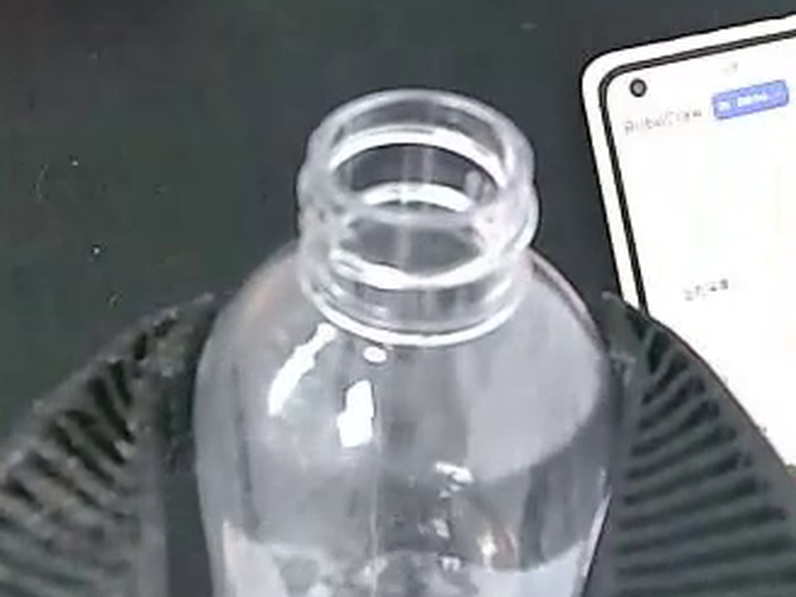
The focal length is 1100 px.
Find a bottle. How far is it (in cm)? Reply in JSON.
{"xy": [406, 408], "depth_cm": 10.8}
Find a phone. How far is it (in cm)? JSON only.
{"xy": [724, 149], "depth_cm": 30.2}
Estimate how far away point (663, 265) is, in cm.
29.7
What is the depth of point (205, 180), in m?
0.27
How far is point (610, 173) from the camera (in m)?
0.29
